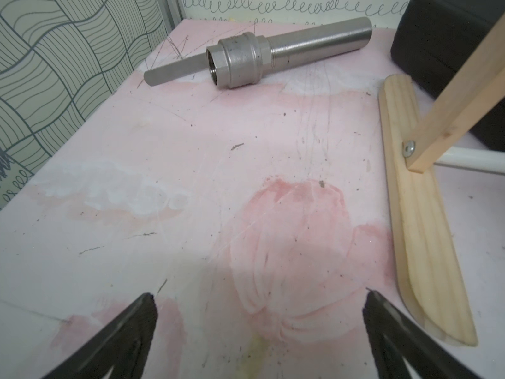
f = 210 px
Q1. Determine the axial distance between the fingertips and the black case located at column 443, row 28. Give it in cm. Round it. Answer in a sentence.
A1. I'd say 16 centimeters.

Q2. How far off are the gripper fingertips from the white rod in cm? Round it. Tell me briefly.
A2. 18 centimeters away.

Q3. Operator question: how far should I jog the arm left/right and up/down to center on the black case in cm? Round it. Answer in a sentence.
A3. You'd go 16 centimeters right and 12 centimeters up.

